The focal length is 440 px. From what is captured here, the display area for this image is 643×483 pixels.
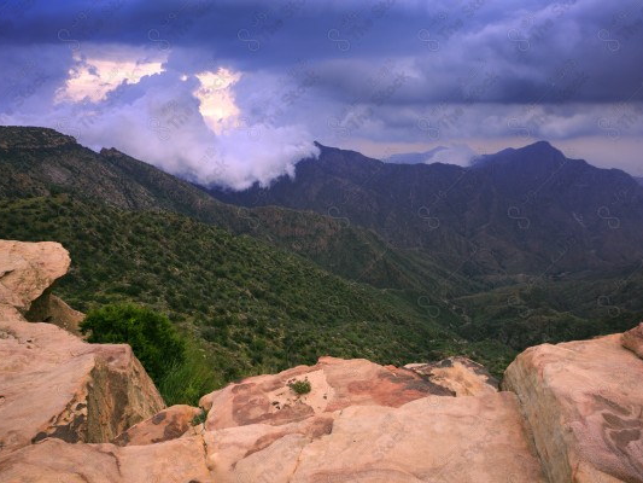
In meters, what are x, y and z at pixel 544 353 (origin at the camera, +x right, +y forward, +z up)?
(5.66, 11.06, -2.84)

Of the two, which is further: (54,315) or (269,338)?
(269,338)

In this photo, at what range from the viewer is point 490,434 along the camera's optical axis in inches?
364

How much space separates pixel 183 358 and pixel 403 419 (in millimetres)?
15469

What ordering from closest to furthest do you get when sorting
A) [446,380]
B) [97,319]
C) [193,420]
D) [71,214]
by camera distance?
[193,420] < [446,380] < [97,319] < [71,214]

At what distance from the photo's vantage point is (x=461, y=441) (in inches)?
355

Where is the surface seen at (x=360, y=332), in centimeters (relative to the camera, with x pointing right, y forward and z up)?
(550, 6248, -1299)

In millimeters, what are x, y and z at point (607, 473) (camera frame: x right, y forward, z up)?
(4357, 6628, -3541)

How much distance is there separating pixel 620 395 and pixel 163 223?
63093mm

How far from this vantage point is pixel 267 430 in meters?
10.6

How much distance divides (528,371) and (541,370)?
62 cm

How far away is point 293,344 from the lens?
42.7m

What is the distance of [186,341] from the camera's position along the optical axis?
26.0 meters

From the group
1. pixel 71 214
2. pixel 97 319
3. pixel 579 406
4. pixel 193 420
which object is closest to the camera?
pixel 579 406

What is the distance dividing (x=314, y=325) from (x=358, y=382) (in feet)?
148

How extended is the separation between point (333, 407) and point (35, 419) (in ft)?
23.9

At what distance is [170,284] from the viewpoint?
150ft

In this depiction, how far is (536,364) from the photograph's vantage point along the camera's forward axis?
10.4 meters

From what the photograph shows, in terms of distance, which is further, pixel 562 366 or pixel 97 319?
pixel 97 319

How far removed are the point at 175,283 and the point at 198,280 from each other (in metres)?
4.81

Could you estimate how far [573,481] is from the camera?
6.71 metres

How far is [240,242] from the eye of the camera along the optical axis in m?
77.0

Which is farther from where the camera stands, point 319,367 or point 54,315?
point 54,315
